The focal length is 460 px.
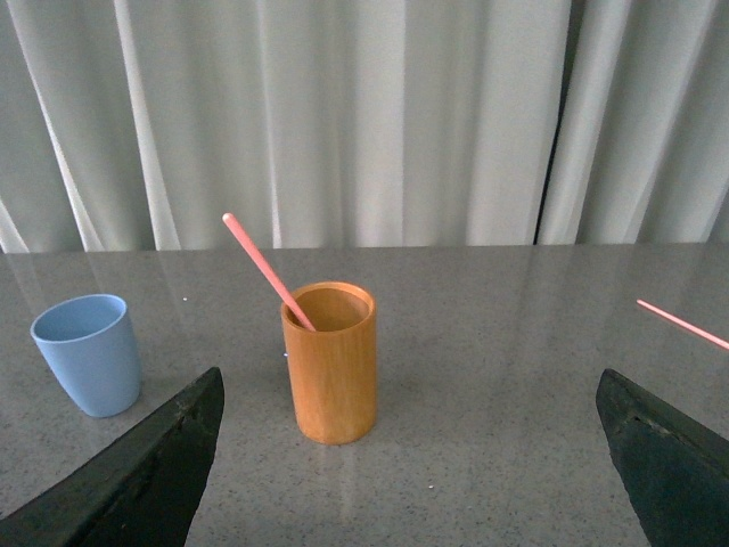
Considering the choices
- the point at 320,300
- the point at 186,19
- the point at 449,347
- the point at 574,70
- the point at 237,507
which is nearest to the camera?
the point at 237,507

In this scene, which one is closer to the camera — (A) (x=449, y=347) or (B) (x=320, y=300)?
(B) (x=320, y=300)

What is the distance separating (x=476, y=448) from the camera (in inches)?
16.05

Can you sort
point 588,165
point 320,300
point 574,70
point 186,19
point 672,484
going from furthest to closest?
1. point 588,165
2. point 574,70
3. point 186,19
4. point 320,300
5. point 672,484

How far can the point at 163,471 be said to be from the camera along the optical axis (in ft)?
0.243

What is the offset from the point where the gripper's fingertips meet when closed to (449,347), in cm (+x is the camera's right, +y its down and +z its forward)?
(9.1, 5.7, 43.5)

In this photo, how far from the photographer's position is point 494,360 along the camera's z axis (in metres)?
0.513

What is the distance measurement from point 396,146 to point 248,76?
0.775ft

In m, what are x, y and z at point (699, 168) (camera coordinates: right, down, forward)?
(0.546, -0.181, 0.732)

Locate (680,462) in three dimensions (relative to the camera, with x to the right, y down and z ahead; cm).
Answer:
(5.4, 3.1, 7.6)

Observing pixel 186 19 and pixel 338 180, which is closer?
pixel 186 19

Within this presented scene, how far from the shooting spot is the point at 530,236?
780 mm

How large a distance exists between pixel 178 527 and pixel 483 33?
695 mm

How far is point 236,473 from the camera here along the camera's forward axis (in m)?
0.386

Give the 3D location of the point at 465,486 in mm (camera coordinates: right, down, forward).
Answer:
(83, 172, 375)

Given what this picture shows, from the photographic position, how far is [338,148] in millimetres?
712

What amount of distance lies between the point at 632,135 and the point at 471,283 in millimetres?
351

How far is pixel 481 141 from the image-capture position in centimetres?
69.6

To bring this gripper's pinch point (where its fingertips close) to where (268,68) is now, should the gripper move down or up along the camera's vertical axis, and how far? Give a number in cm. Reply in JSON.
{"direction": "up", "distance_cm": 31.1}

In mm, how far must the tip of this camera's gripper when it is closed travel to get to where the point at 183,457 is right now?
46

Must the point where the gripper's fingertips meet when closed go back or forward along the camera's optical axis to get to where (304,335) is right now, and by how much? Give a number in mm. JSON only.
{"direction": "forward", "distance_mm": 247}

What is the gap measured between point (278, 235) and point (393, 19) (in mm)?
364

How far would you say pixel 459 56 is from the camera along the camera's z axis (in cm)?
64.3

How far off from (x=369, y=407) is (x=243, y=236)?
0.193m

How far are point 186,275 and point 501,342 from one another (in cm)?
46.4

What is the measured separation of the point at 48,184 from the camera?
2.358ft

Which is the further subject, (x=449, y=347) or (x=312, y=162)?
(x=312, y=162)
